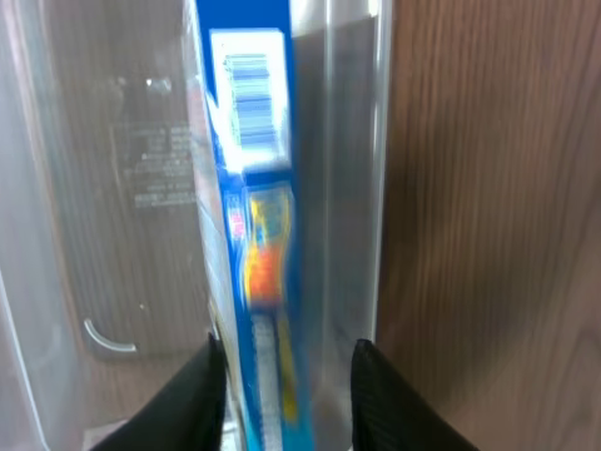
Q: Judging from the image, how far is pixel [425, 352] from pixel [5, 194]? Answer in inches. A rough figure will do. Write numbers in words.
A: Eleven inches
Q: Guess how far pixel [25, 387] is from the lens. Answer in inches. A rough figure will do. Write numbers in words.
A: Eight inches
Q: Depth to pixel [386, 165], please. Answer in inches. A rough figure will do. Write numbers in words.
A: Ten inches
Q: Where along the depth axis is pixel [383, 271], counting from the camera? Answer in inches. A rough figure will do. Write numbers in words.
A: Eleven inches
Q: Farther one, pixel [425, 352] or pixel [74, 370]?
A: Pixel [425, 352]
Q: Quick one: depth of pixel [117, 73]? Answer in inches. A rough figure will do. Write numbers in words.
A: Seven inches
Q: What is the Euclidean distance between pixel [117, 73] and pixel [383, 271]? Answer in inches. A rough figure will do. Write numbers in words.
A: Eight inches
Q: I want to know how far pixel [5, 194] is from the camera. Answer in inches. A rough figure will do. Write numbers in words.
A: Seven inches
